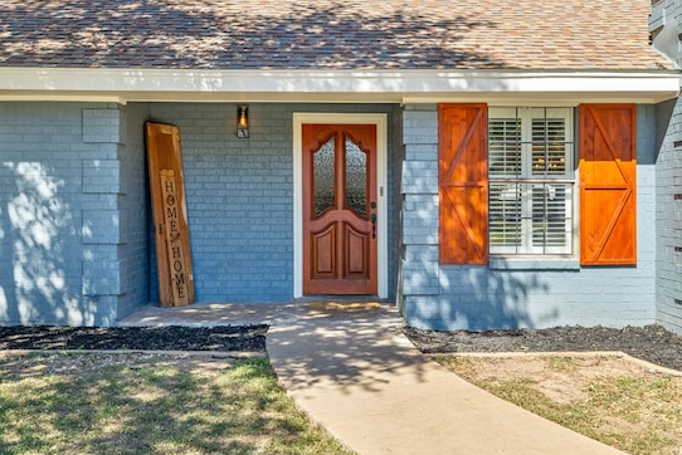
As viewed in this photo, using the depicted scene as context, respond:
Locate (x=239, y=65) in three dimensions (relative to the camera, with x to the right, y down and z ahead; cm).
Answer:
(-105, -167, 657)

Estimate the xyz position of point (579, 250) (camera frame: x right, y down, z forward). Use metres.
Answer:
(2.57, 0.25, 6.96)

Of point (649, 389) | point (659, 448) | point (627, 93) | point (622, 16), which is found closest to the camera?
point (659, 448)

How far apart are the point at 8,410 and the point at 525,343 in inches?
175

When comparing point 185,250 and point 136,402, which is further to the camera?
point 185,250

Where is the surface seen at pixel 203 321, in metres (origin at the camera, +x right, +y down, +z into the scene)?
(-1.50, 1.02, 6.97)

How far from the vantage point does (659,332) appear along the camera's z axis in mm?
6756

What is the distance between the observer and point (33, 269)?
6.88 meters

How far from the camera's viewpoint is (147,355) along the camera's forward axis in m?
5.59

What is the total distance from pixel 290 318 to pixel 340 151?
2385 mm

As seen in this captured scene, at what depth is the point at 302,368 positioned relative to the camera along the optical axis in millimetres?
5099

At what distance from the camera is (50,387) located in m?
4.66

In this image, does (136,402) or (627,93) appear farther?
(627,93)

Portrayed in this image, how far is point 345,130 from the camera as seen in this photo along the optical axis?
27.0 ft

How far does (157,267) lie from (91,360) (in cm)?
248

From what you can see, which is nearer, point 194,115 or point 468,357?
point 468,357

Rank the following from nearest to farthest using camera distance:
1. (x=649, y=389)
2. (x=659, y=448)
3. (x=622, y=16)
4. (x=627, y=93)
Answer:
(x=659, y=448)
(x=649, y=389)
(x=627, y=93)
(x=622, y=16)

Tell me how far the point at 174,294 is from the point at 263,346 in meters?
2.35

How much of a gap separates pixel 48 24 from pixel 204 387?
17.0ft

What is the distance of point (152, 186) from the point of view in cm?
771

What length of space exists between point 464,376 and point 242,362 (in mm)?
1815

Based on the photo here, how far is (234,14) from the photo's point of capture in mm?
7939

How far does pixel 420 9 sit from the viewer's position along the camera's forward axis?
8214 mm
